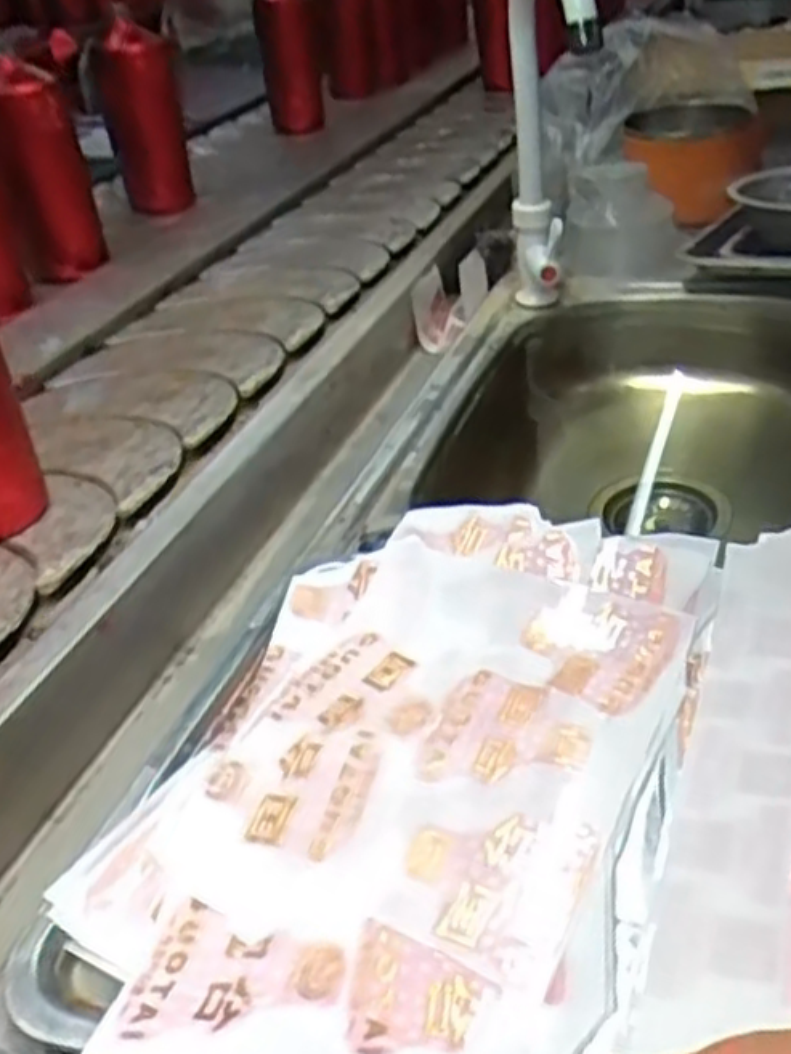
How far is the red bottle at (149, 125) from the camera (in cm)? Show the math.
Opposite edges: (119, 8), (159, 217)
Real span ≈ 23.5 cm
Span in the image = √((159 - 119)² + (217 - 8)²) = 213 px
Focal length ≈ 1020 px
Distance = focal length · real span / span in the image = 1020 · 23.5 / 213 = 112.5 cm
